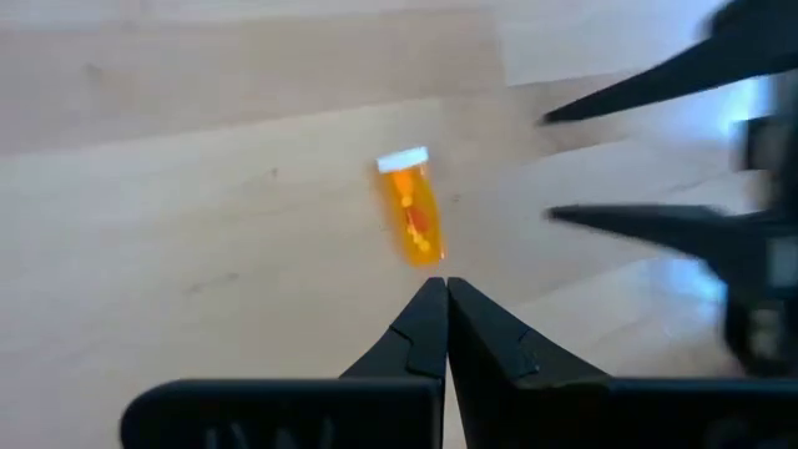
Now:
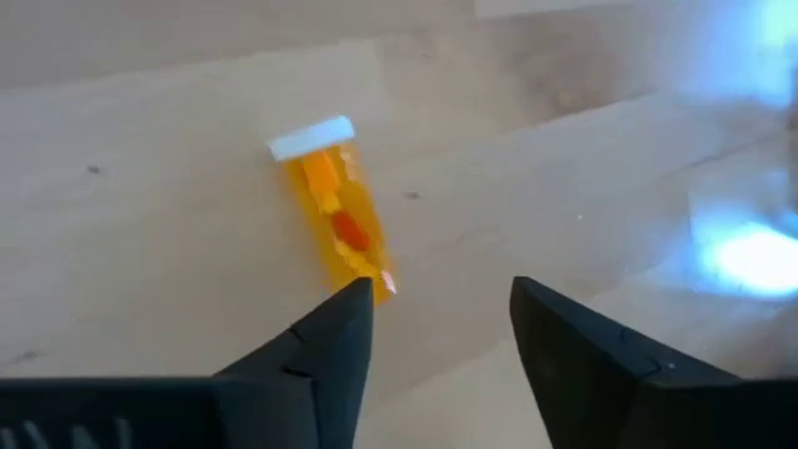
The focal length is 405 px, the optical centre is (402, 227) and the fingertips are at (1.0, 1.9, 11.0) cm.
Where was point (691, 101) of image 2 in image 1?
[663, 143]
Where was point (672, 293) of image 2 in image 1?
[638, 288]
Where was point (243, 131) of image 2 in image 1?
[360, 154]
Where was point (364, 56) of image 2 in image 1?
[431, 109]
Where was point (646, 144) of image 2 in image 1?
[625, 173]
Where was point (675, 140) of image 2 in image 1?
[648, 171]
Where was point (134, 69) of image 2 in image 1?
[299, 115]
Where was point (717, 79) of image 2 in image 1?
[685, 128]
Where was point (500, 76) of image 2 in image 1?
[520, 124]
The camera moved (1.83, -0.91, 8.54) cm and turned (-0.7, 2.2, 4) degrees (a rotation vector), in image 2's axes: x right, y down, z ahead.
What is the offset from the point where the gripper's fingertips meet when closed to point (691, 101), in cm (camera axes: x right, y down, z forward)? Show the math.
Same point in image 1: (663, 143)
Lens distortion: small
With the camera's turn undone = (663, 143) rotated by (0.7, -2.2, -4) degrees = (636, 123)
Shift in x = 636 - 691 = -55 px
Pixels from centre = 636 - 402 = 234 px
Depth = (focal length * move right - pixels from centre * move ahead) / shift = (405 * 1.83 - 234 * 8.54) / (-55) = (741.15 - 1998.36) / (-55) = -1257.21 / (-55) = 22.9 cm
Right of the camera ~ 16.6 cm
Down from the camera ~ -7.2 cm
From the fingertips = (right, down, depth) - fingertips = (16.6, -7.2, 22.9) - (1.0, 1.9, 11.0) = (15.6, -9.1, 11.9) cm
Would the fingertips close on that exact spot? no
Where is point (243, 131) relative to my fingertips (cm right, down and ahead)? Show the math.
Same point in image 1: (360, 154)
Lens distortion: small
With the camera's turn undone = (360, 154) rotated by (0.7, -2.2, -4) degrees = (339, 152)
Shift in x = 339 - 243 = 96 px
Pixels from centre = 339 - 402 = -63 px
Depth = (focal length * move right - pixels from centre * move ahead) / shift = (405 * 1.83 - (-63) * 8.54) / 96 = (741.15 - (-538.02)) / 96 = 1279.17 / 96 = 13.3 cm
Right of the camera = (x - centre x) * depth / focal length = (243 - 402) * 13.3 / 405 = -5.2 cm
Down from the camera = (y - centre y) * depth / focal length = (131 - 227) * 13.3 / 405 = -3.2 cm
From the fingertips = (right, down, depth) - fingertips = (-5.2, -3.2, 13.3) - (1.0, 1.9, 11.0) = (-6.2, -5.1, 2.3) cm
Would the fingertips close on that exact spot? no
